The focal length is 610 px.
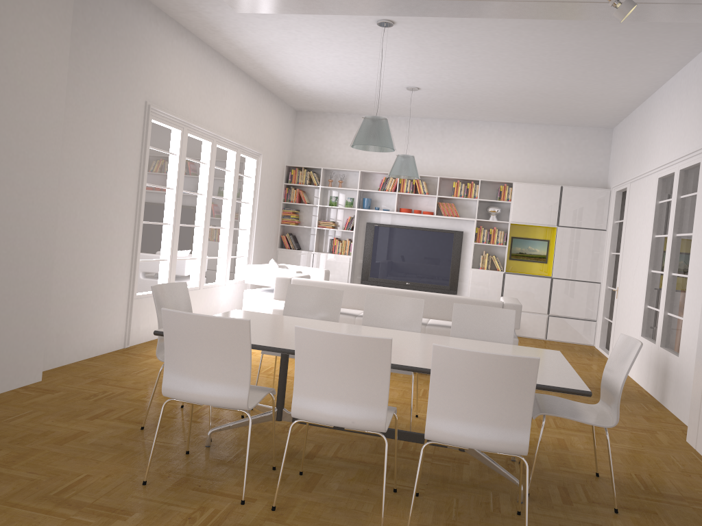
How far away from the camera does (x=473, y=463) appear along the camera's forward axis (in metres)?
3.90

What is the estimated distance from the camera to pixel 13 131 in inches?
167

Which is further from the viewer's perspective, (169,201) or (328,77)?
(328,77)

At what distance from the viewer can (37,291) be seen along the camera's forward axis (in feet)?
15.2

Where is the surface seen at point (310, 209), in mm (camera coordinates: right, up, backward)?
(-713, 718, -10805)

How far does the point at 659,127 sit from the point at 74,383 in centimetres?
675

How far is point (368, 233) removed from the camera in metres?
10.5

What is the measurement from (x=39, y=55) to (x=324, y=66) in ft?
13.1

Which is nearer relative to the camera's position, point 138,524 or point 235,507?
point 138,524

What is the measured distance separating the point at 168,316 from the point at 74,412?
1636mm

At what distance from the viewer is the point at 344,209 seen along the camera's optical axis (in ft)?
35.0

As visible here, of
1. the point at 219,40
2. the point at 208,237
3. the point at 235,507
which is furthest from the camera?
the point at 208,237

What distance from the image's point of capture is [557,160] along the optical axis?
10028 millimetres

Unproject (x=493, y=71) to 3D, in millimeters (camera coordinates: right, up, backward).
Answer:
(1719, 2151, -7308)

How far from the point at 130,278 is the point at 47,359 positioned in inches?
51.1

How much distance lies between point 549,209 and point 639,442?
552 centimetres

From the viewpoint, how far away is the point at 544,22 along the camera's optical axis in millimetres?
5589

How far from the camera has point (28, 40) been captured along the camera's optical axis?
430cm

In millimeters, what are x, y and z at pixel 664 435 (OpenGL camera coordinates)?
(2552, -1512, -4945)

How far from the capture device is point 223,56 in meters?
7.78

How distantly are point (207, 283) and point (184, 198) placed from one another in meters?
1.37

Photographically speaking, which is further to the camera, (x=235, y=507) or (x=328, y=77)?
(x=328, y=77)

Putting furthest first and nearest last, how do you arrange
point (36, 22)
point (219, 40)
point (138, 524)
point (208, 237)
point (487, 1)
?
1. point (208, 237)
2. point (219, 40)
3. point (487, 1)
4. point (36, 22)
5. point (138, 524)
